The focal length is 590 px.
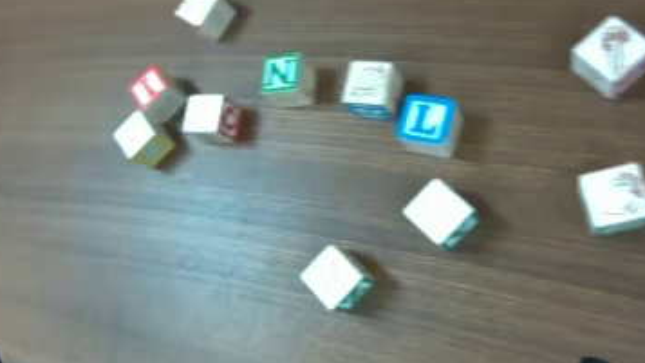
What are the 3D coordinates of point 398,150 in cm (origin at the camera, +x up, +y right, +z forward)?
(2.1, 5.2, 40.8)

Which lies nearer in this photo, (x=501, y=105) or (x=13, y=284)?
(x=501, y=105)

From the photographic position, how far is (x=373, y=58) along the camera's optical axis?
17.07 inches

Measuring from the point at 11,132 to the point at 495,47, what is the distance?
1.474ft

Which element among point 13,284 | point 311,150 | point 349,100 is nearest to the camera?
point 349,100

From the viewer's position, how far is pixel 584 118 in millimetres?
371

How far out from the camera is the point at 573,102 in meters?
0.375

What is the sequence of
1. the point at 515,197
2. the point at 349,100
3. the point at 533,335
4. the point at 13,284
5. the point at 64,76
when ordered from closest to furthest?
1. the point at 533,335
2. the point at 515,197
3. the point at 349,100
4. the point at 13,284
5. the point at 64,76

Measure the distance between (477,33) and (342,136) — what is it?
0.117 metres

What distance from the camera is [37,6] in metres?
0.588

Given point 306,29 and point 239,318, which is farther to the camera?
point 306,29

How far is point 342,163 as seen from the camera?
0.420m

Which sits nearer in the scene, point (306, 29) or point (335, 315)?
point (335, 315)

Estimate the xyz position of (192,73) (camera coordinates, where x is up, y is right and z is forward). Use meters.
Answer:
(0.092, -0.111, 0.491)

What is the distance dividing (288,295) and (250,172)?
0.098 metres

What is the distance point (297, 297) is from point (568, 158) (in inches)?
7.74

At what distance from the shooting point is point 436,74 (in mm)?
412

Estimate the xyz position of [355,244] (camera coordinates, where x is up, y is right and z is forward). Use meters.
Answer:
(-0.043, 0.022, 0.402)

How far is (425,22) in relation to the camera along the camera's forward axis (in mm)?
425

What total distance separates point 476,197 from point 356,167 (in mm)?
84

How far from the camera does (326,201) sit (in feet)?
1.370

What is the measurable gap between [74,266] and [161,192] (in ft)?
0.333

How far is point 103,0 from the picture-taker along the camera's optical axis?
55.3cm
